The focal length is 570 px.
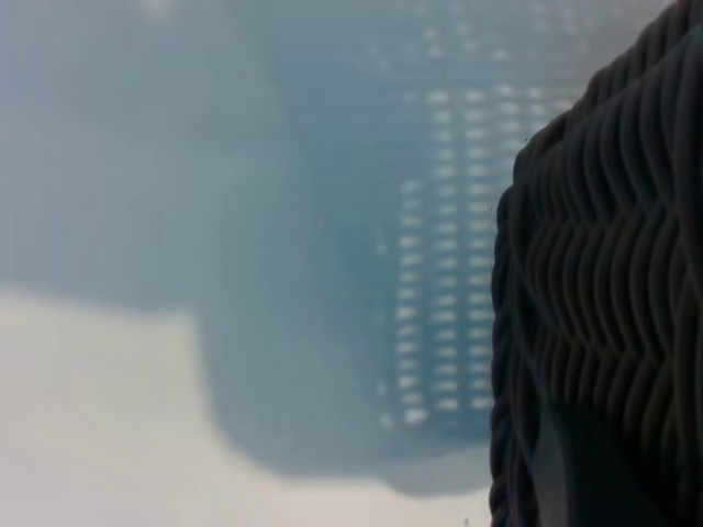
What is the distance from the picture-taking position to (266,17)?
93mm

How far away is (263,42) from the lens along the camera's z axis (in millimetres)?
93

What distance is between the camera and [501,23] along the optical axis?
103 mm

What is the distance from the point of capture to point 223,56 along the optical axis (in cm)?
9.2

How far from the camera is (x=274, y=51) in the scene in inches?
3.70

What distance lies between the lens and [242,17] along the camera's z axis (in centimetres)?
9.2

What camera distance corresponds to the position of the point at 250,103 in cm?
9.5
